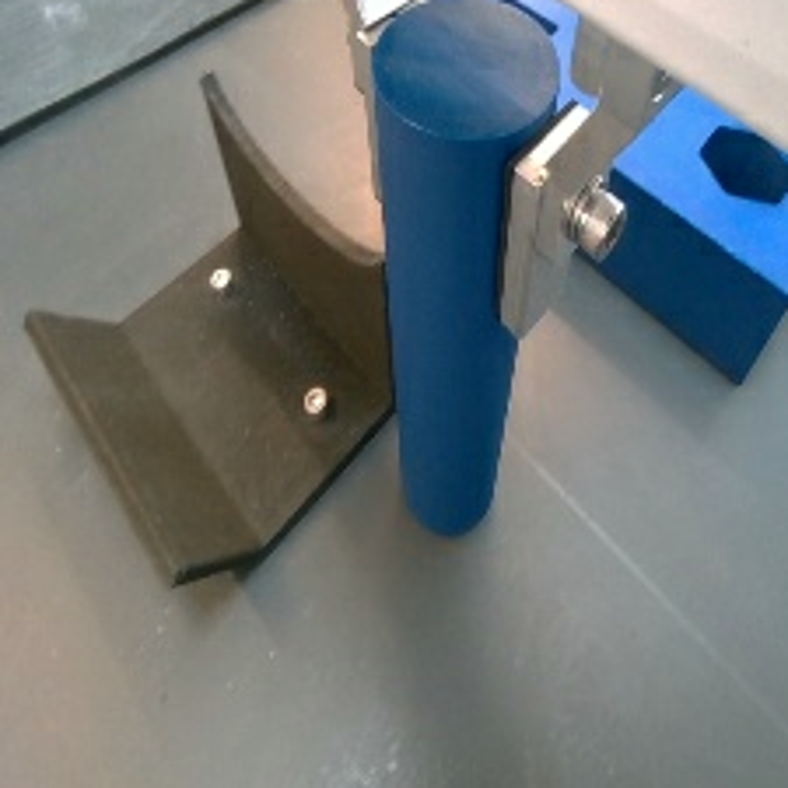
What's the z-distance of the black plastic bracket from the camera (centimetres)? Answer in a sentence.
In camera coordinates, the black plastic bracket has a depth of 24.4cm.
